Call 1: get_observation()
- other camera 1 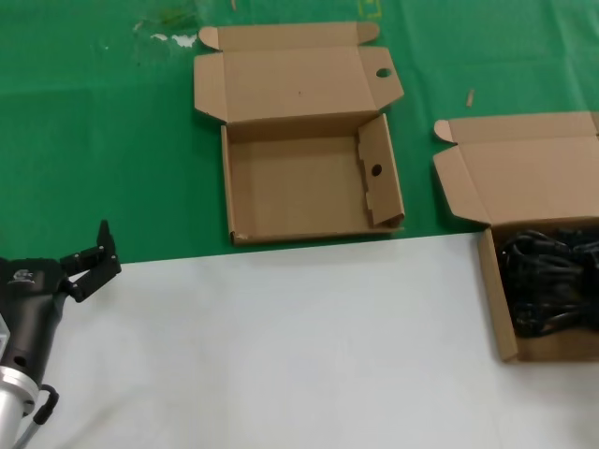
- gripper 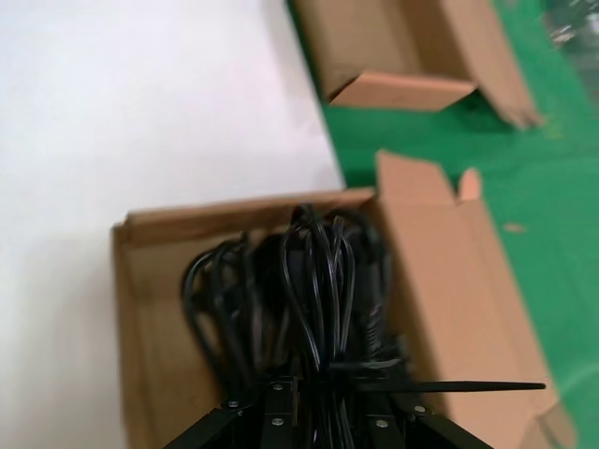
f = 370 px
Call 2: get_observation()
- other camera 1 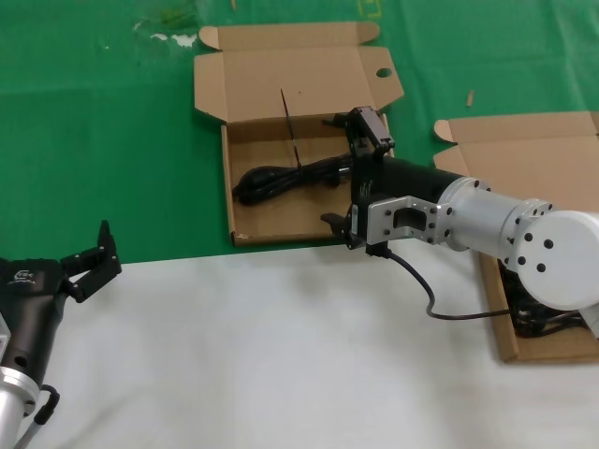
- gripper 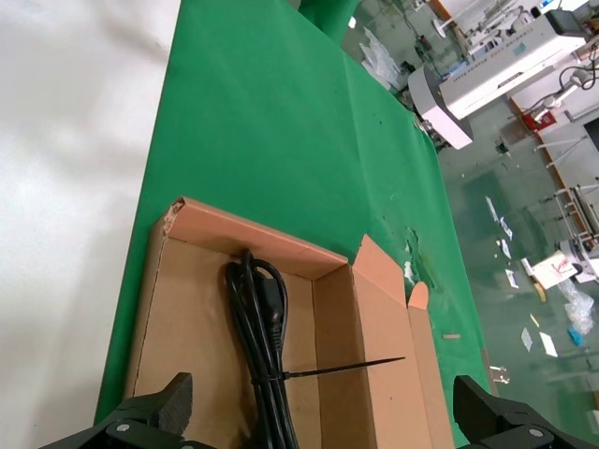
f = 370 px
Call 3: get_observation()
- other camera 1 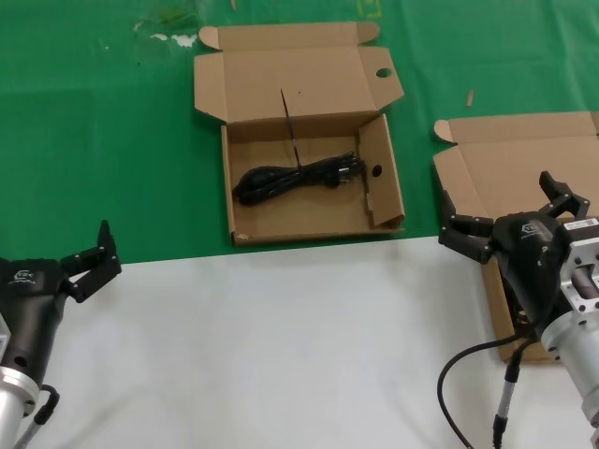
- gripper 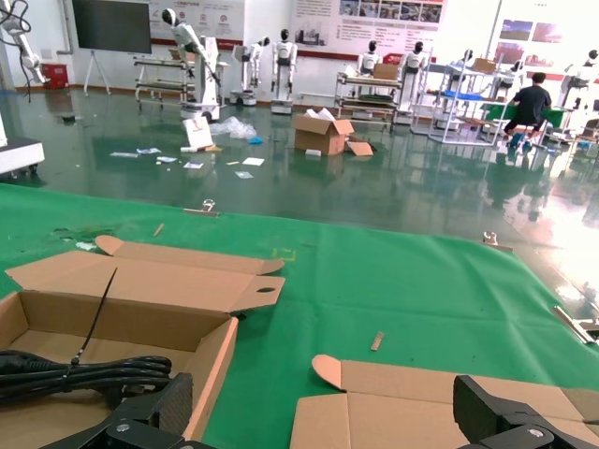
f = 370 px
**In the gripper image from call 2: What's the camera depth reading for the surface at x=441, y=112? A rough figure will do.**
105 inches or so.

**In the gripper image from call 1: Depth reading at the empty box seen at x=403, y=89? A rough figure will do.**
Around 14 inches.

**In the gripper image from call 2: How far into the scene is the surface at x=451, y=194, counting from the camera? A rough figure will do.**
Estimated at 117 inches.

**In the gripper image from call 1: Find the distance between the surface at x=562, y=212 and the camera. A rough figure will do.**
20 inches, roughly.

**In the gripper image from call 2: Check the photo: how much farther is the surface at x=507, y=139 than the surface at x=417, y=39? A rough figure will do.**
That's about 33 inches.

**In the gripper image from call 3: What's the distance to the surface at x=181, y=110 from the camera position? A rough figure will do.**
About 200 inches from the camera.

